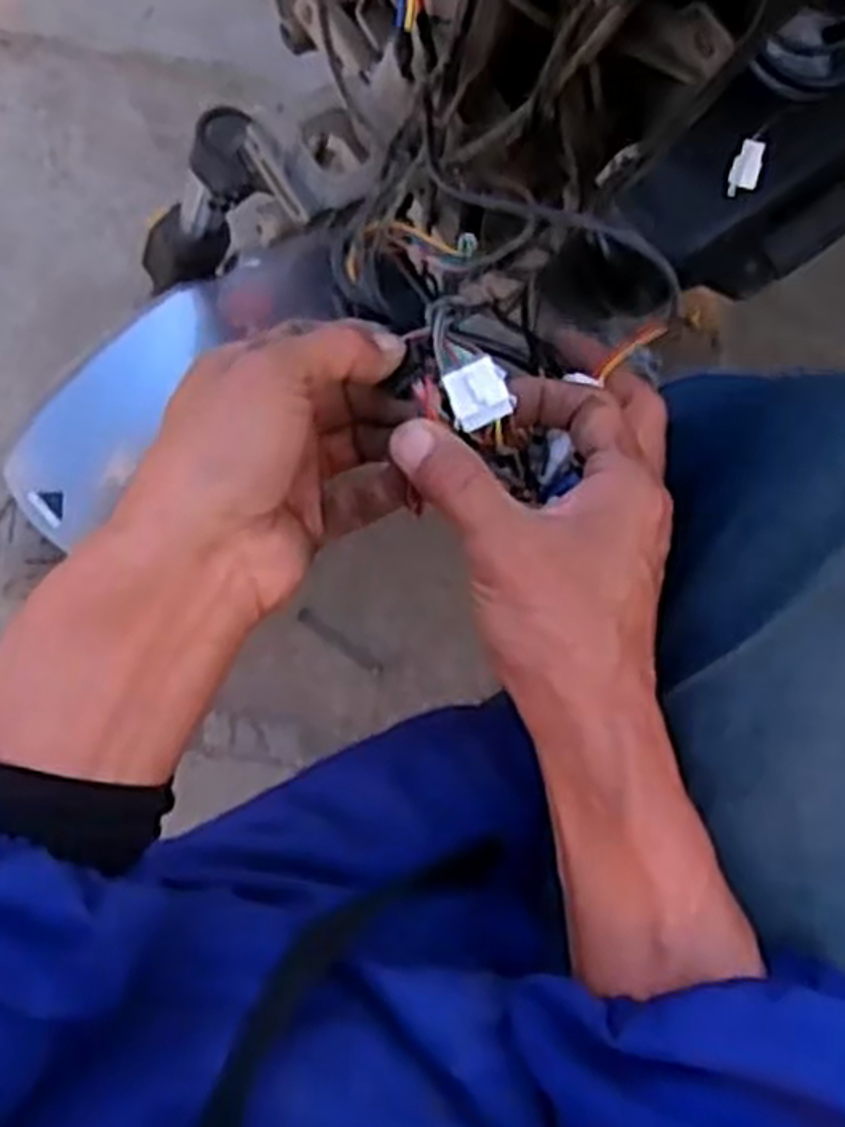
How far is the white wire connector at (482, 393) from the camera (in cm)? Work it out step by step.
Opposite edges: (469, 353), (494, 426)
Physical size ≈ 2.9 cm
Size in pixels = √((494 − 469)² + (426 − 353)²) = 77 px
Focal length ≈ 1130 px
Distance from the camera = focal length × physical size / size in pixels = 1130 × 2.9 / 77 = 42.6 cm
